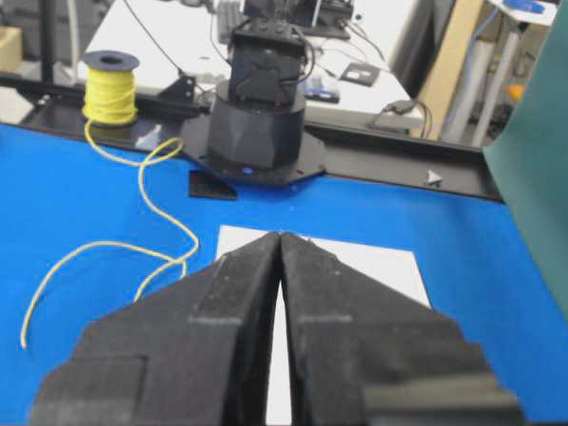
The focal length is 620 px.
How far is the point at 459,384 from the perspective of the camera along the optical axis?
0.071 m

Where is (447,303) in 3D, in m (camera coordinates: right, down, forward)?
(0.164, 0.091, 0.618)

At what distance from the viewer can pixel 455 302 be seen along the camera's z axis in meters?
0.621

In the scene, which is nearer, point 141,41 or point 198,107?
point 198,107

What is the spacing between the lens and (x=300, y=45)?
2.152 ft

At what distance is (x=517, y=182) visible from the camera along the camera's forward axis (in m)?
0.767

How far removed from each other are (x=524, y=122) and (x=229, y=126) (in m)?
0.365

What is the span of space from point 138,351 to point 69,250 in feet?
1.797

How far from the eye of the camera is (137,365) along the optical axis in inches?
2.92

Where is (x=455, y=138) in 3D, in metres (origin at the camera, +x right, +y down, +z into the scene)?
(0.721, -0.311, 2.593)

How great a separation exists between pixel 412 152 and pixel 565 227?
320 millimetres

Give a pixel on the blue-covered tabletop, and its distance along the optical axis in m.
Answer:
[71, 205], 0.658 m

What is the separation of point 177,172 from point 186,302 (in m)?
0.679

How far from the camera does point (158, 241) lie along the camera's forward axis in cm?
62.7

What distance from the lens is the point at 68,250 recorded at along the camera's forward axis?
0.590 meters

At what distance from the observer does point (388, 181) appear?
2.730 ft

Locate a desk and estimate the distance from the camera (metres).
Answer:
(165, 33), 1.254 metres

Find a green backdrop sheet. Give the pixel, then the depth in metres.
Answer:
(545,167), 0.699 metres

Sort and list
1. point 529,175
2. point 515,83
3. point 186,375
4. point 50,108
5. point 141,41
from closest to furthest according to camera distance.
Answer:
point 186,375 < point 529,175 < point 50,108 < point 141,41 < point 515,83

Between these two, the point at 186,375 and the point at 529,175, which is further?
the point at 529,175
